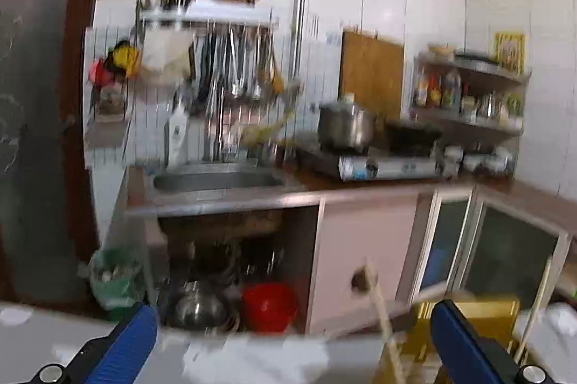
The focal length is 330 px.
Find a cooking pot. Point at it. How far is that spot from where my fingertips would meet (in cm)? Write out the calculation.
Where the fingertips would meet: at (290, 298), depth ≈ 13.1 cm
Cooking pot: at (346, 125), depth ≈ 125.5 cm
Ahead = object depth − fingertip depth = 125.5 − 13.1 = 112.4 cm
Right of the fingertips ≈ 21.5 cm
Down from the fingertips ≈ -37.0 cm
Straight-line distance = √(ahead² + right² + down²) = √(112.4² + 21.5² + (-37.0)²) = 120.3 cm
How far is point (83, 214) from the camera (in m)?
1.276
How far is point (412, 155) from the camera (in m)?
1.445
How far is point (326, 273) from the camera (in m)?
1.267
